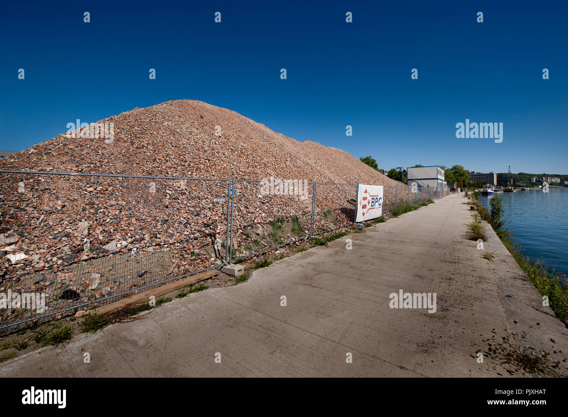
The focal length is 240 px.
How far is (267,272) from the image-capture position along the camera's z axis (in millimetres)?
5887

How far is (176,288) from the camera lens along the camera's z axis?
16.0 ft

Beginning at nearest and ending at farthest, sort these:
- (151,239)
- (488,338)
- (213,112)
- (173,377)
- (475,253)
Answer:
(173,377) < (488,338) < (151,239) < (475,253) < (213,112)

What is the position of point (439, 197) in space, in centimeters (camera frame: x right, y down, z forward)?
(3019, -220, 4725)

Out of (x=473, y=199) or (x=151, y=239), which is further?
(x=473, y=199)

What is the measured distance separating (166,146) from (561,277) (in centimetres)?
1601

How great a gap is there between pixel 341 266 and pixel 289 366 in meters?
3.87

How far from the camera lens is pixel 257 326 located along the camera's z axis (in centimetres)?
360

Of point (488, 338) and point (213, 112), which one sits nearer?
point (488, 338)

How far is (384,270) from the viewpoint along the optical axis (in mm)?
6059

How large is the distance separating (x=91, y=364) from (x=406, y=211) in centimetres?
2052

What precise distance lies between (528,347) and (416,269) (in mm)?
3110

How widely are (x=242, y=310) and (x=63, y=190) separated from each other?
6.60 m

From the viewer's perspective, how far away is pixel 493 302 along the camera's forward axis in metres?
4.38

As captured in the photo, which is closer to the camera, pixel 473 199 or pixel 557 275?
pixel 557 275

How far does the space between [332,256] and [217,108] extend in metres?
18.7

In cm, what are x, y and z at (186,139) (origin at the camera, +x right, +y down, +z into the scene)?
(-532, -378, 1334)

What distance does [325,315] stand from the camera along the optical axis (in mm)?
3957

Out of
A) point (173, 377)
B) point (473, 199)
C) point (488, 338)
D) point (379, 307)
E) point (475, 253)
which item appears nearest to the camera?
point (173, 377)

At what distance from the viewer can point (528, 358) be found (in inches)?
113

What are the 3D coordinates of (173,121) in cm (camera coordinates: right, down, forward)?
(-671, -529, 1484)

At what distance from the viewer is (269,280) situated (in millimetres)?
5348

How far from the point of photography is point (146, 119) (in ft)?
46.0
